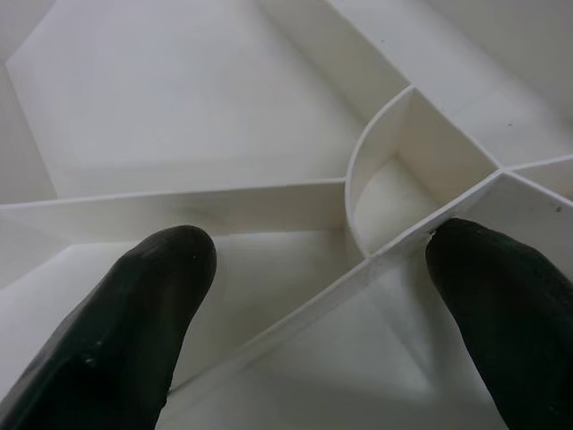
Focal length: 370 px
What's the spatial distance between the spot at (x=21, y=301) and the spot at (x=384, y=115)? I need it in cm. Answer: approx 13.5 cm
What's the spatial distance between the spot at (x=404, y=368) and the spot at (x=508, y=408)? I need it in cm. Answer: approx 2.8 cm
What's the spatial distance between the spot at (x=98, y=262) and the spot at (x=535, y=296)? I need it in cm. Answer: approx 12.6 cm
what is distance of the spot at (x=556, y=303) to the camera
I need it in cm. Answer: Close to 5.9 cm.
